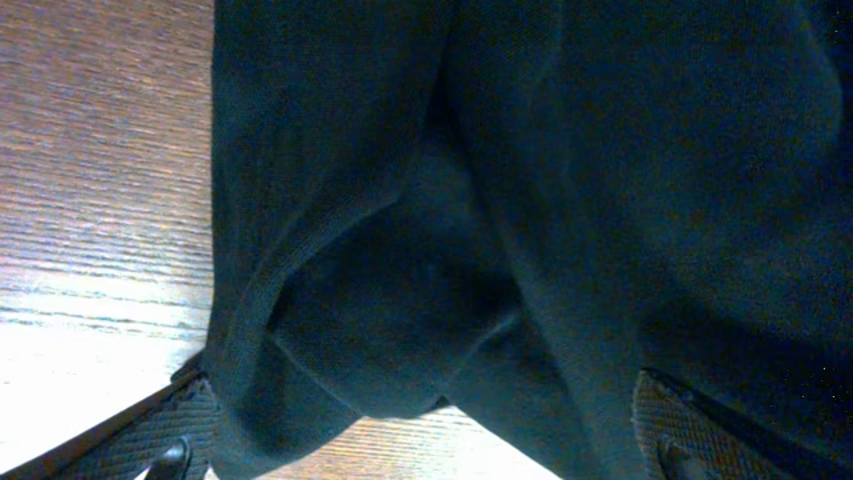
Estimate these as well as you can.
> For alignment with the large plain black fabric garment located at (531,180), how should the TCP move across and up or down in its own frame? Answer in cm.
3 centimeters right, 3 centimeters up
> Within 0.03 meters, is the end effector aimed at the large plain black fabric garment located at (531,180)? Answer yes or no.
No
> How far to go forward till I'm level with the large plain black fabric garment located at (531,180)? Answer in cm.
6 centimeters
